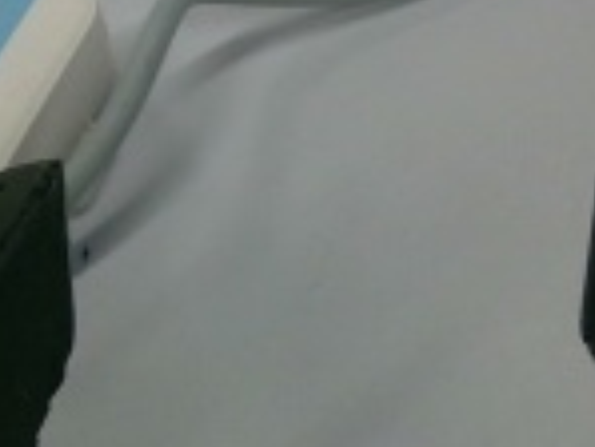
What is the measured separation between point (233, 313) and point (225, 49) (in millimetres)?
74

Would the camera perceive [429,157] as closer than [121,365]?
No

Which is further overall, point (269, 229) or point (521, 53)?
point (521, 53)

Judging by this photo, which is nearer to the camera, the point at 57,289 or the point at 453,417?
the point at 57,289

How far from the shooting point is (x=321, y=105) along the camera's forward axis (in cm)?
22.1

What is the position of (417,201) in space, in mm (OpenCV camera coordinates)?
(28, -6, 210)

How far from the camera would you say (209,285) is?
0.647ft

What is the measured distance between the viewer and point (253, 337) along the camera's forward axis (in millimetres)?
192

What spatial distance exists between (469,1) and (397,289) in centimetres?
9.0

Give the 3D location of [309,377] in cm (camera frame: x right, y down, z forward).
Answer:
(0.2, 3.3, 18.9)

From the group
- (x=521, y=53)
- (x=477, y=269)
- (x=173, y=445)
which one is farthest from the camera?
(x=521, y=53)

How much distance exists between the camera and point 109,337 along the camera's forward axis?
0.19 m

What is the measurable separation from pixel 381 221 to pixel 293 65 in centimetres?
5.0

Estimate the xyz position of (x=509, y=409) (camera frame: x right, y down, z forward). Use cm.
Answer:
(4.4, 3.9, 18.8)

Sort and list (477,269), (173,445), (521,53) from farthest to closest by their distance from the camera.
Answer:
(521,53)
(477,269)
(173,445)

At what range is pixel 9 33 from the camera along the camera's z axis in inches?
7.45

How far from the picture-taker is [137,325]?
0.19 metres

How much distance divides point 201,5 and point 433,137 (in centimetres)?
7.3

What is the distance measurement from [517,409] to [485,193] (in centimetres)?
5.2

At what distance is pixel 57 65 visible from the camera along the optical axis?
0.613 feet

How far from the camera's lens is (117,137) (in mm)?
194

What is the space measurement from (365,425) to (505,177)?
7.1cm

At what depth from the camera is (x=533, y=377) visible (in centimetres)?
19.1
